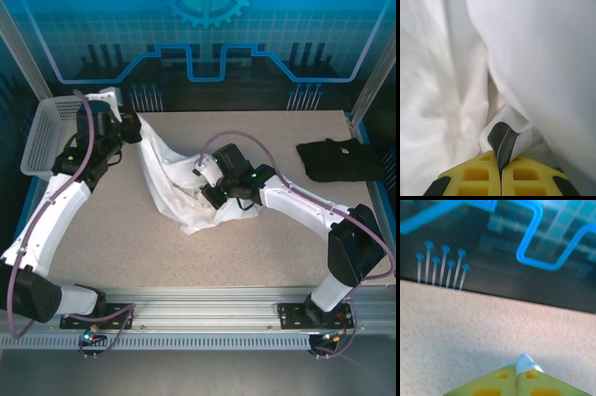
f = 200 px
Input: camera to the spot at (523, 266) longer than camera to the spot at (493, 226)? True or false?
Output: True
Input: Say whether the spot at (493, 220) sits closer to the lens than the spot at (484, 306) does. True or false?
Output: True
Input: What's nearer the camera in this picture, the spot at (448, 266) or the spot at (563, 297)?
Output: spot at (448, 266)
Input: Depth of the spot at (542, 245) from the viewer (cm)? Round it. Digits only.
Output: 47
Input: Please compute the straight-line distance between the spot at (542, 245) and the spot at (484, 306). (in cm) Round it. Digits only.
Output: 23
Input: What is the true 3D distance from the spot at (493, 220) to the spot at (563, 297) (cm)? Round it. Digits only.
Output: 34
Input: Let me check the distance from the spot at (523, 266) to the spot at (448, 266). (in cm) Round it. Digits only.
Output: 19
